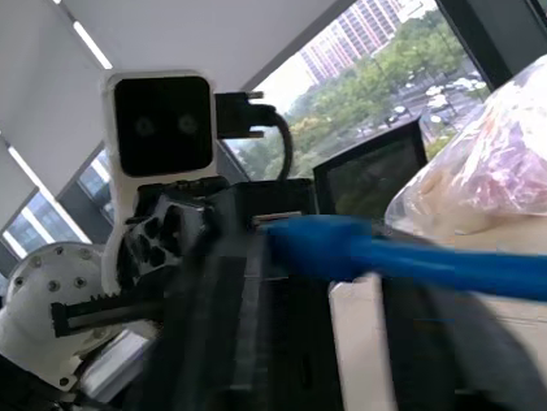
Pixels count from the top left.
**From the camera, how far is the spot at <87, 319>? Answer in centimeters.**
15.1 centimeters

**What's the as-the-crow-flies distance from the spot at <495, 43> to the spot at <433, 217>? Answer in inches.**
24.1 inches

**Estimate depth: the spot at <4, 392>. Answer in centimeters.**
23.3 centimeters

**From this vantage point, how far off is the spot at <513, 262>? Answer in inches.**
2.5 inches

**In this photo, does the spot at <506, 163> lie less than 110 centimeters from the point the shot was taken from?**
yep

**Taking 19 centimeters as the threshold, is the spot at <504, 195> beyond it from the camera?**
yep

